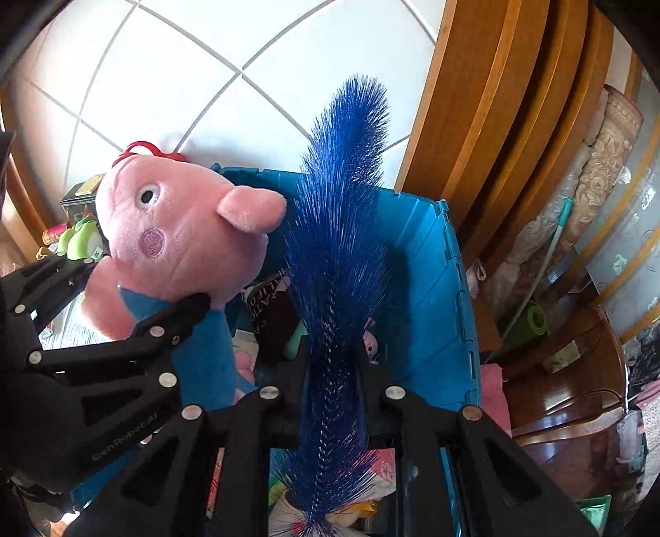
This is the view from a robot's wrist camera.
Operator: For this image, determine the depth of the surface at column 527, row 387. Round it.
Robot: Estimated at 69 cm.
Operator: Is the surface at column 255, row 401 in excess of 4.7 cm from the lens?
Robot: yep
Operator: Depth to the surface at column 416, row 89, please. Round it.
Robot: That's 48 cm.
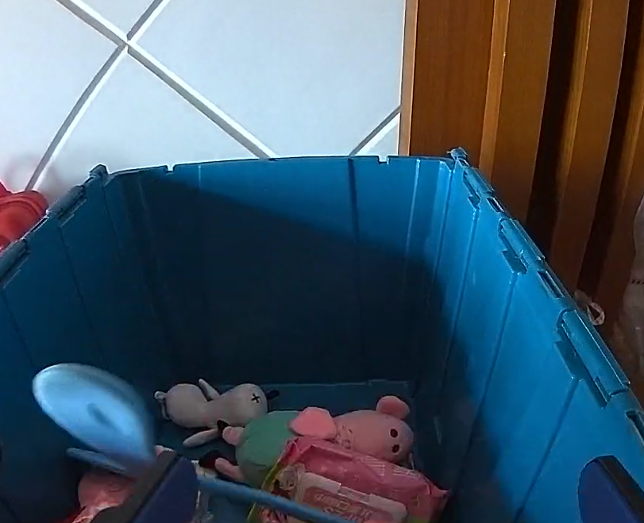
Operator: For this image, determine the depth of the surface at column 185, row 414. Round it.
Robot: Estimated at 54 cm.
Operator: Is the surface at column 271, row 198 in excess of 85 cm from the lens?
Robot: nope
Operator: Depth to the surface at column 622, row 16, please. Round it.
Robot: That's 60 cm.
